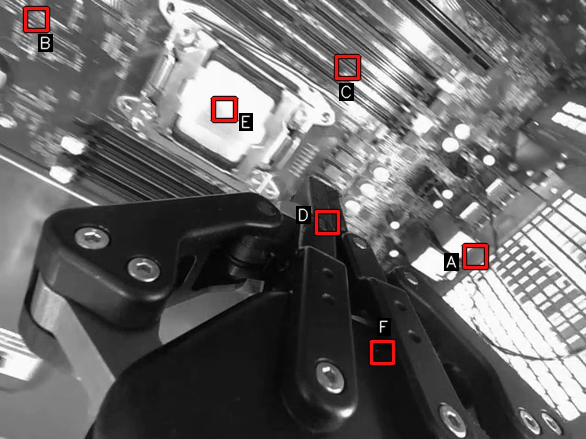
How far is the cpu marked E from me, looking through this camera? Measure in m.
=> The cpu marked E lies at roughly 0.194 m from the camera.
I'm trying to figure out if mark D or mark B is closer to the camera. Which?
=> Comparing mark D with mark B, the nearer to the camera is mark D.
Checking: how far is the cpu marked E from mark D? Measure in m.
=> The 3D distance between the cpu marked E and mark D comes to 0.100 m.
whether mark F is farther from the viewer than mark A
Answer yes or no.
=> no
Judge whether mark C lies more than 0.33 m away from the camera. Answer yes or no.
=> no
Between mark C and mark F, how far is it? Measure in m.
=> Mark F and mark C are 0.153 m apart.
